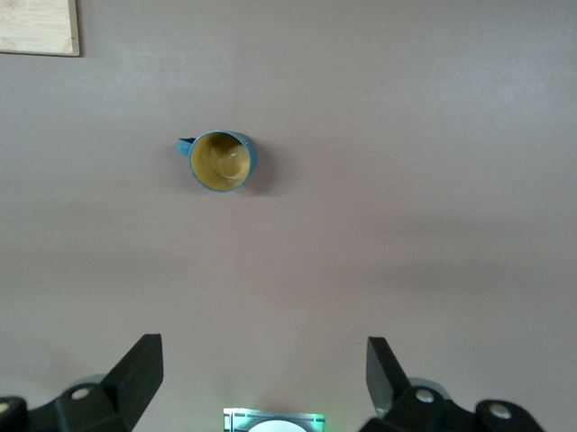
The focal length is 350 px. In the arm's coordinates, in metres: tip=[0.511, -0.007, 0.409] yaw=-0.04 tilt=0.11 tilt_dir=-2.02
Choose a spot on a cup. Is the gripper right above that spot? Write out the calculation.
Cup: at (221, 155)
Where the gripper would land: (293, 198)
Offset right in the image ≈ -0.113 m
Offset up in the image ≈ 0.071 m
Image right, in the arm's axes = (cos(yaw), sin(yaw)) = (cos(-0.04), sin(-0.04)) = (0.999, -0.040)
Image up, in the arm's axes = (-sin(yaw), cos(yaw)) = (0.040, 0.999)
Move = offset right × image right + offset up × image up = -0.113 × (0.999, -0.040) + 0.071 × (0.040, 0.999) = (-0.110, 0.075) m
Target = tip + move = (0.511, -0.007) + (-0.110, 0.075) = (0.401, 0.068) m
Length of the move = √((-0.110)² + 0.075²) = 0.133 m
Lined up (within 0.02 m)? 0.133 ≥ 0.02, so no
